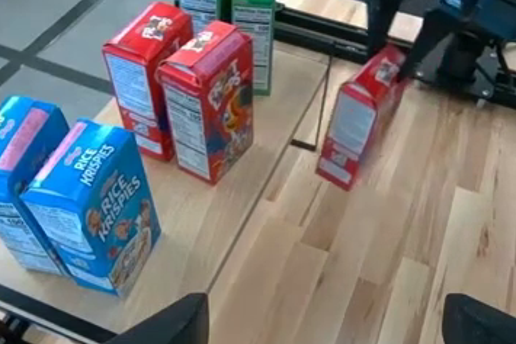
(1) How far across, left or right, is the green cereal box located at (252,15) from the jaws?
(A) left: 2 inches
(B) right: 2 inches
Solution: A
(2) whats the distance to the red box located at (204,76) from the gripper fingers
(A) 11 inches
(B) 45 inches
(C) 23 inches
Solution: A
(3) What's the distance from my viewpoint to the green cereal box located at (252,15)?
(A) 38 inches
(B) 11 inches
(C) 17 inches
(D) 26 inches
Solution: C
(4) Looking at the wrist camera feed, what's the up/down separation between the green cereal box located at (252,15) and the gripper's pointing line?
(A) down: 4 inches
(B) up: 4 inches
Solution: B
